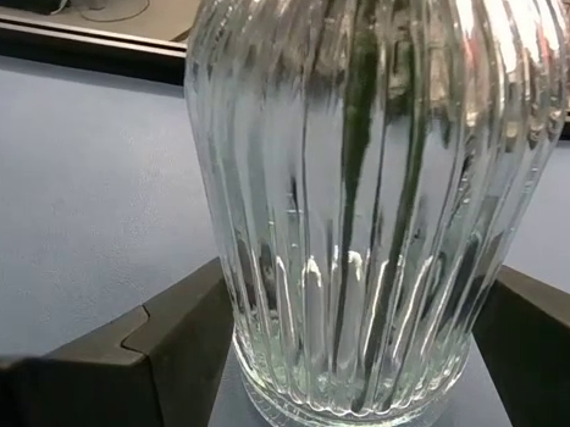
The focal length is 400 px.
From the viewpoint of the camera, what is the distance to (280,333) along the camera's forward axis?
0.08 m

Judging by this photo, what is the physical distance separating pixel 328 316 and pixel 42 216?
14.0 cm

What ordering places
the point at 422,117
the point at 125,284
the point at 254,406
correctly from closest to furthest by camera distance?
the point at 422,117
the point at 254,406
the point at 125,284

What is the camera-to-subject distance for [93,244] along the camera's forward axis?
0.506ft

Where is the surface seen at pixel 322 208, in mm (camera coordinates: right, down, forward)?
(6, -1, 62)

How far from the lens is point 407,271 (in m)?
0.07

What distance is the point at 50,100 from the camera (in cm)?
23.6

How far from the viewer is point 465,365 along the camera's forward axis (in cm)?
10.7

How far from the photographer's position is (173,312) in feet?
0.24

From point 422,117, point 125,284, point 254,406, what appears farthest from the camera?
point 125,284

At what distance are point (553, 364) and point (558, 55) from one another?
0.175 ft

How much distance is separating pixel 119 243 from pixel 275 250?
104 mm

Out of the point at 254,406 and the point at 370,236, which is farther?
the point at 254,406

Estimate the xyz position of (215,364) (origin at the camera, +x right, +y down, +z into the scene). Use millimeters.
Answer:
(-15, 33, 88)

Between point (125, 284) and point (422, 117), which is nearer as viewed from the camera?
point (422, 117)

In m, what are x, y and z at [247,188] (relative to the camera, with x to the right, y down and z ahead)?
(-0.006, -0.004, 0.067)

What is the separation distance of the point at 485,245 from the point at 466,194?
0.01 metres

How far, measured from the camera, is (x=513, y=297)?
0.08 m

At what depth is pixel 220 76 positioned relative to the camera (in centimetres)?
6.2

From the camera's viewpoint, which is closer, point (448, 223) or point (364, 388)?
point (448, 223)

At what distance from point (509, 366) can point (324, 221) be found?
55 millimetres

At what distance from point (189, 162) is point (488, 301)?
14.7cm

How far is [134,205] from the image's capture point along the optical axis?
0.17 metres
